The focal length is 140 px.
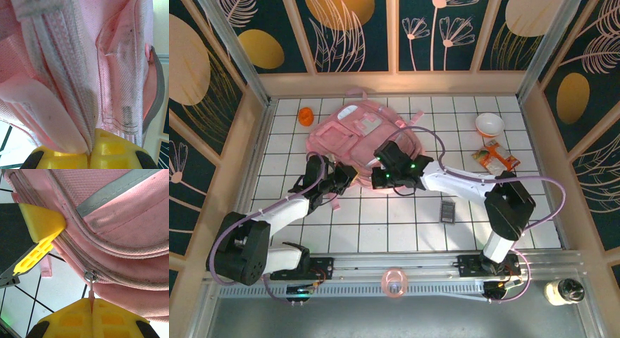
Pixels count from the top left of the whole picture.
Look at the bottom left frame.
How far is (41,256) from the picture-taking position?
14.6 centimetres

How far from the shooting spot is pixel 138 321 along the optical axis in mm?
61

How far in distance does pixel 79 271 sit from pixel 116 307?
0.214ft

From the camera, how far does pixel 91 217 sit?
11.6 cm

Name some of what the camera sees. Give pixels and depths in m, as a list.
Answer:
- grey strip (117, 190): 0.105 m

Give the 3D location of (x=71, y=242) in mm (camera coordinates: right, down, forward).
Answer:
(-13, -11, 134)

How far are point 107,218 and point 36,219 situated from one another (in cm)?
5.7

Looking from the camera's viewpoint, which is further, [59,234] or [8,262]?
[59,234]

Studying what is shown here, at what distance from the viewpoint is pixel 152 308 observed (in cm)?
11.1

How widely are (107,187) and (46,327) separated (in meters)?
0.101

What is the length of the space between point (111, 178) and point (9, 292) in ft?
1.075

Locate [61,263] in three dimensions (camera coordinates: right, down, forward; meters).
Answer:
(-0.041, 0.018, 0.248)

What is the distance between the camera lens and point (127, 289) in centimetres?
12.4

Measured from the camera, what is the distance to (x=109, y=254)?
117 mm

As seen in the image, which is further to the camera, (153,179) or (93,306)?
(153,179)

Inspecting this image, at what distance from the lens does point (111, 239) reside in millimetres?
117

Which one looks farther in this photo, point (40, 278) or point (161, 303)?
point (40, 278)

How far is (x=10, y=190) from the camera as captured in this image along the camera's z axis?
32.3 cm
